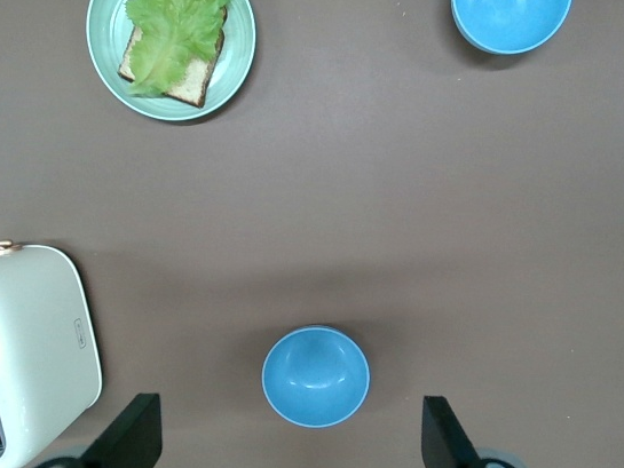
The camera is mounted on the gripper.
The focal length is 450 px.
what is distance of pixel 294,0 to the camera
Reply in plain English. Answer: Depth: 54.0 centimetres.
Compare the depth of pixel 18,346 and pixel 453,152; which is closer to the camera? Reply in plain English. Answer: Pixel 18,346, by the look of it.
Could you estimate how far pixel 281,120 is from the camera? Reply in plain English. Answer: 56.1 centimetres, roughly.
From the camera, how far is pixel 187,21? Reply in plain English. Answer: I'd say 51.8 centimetres.
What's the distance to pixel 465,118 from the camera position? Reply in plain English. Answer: Somewhere near 55.4 centimetres.
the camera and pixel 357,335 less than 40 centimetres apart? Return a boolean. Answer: false
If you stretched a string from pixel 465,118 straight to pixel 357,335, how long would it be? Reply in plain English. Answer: Straight line: 31.5 centimetres.
